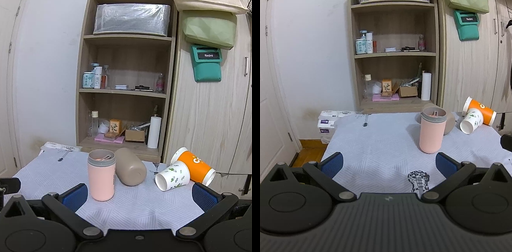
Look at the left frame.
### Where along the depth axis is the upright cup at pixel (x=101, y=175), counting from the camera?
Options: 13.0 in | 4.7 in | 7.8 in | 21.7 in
13.0 in

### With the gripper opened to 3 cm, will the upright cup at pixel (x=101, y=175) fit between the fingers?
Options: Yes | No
No

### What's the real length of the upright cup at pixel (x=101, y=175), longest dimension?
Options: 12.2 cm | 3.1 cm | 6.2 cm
12.2 cm

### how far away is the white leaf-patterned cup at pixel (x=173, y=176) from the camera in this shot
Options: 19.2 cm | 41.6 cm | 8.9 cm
41.6 cm

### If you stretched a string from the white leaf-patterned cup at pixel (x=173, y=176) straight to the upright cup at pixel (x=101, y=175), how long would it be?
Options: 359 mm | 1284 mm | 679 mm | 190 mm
190 mm

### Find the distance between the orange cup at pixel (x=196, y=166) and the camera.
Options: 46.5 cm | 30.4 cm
46.5 cm

